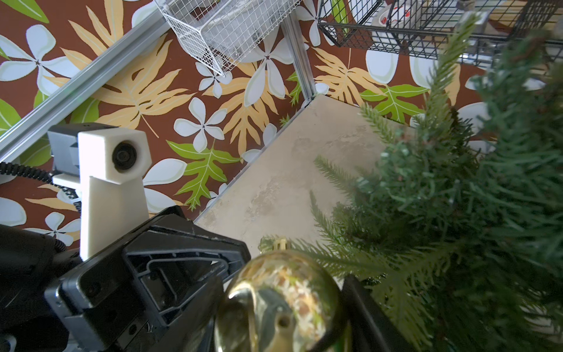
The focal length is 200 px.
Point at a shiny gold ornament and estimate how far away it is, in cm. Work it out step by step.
Location: (280, 308)
Opposite edges: (223, 301), (340, 301)
Apparent size = 340 - 223 = 117 px
Physical size ≈ 4.4 cm
Depth = focal length × physical size / apparent size = 200 × 4.4 / 117 = 7.5 cm
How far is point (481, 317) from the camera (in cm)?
9.5
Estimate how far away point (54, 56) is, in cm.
33.6
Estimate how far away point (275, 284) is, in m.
0.073
